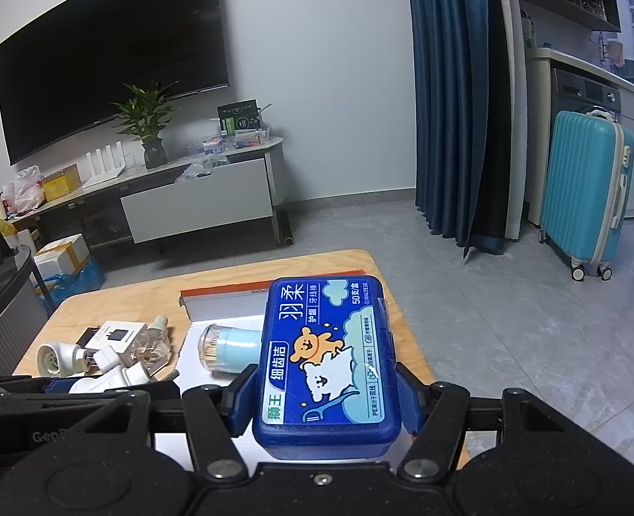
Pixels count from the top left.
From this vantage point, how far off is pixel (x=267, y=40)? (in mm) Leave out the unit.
1332
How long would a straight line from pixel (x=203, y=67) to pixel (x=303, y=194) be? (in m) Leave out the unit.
0.829
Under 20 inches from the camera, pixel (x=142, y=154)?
no
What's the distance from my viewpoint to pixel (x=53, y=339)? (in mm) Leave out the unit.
399
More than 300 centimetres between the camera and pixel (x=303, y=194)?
no
